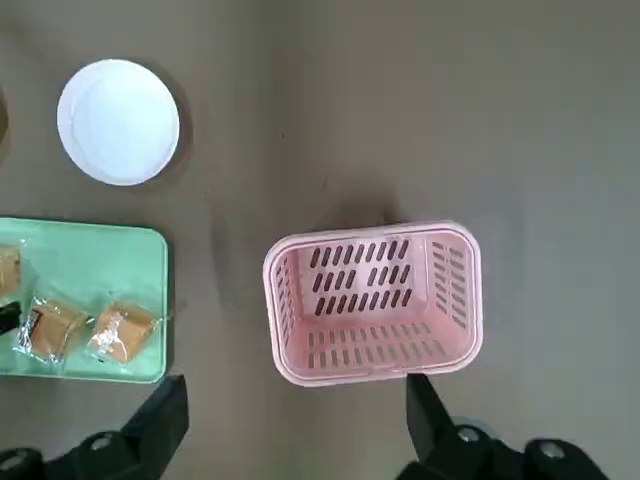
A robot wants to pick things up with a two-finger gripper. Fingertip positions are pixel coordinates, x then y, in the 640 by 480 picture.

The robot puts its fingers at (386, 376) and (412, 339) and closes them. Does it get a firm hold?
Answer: No

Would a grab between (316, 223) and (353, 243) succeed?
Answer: No

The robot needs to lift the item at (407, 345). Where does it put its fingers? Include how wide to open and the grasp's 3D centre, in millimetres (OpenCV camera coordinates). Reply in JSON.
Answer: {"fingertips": [[362, 216], [365, 246]], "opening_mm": 41, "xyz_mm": [57, -14, 514]}

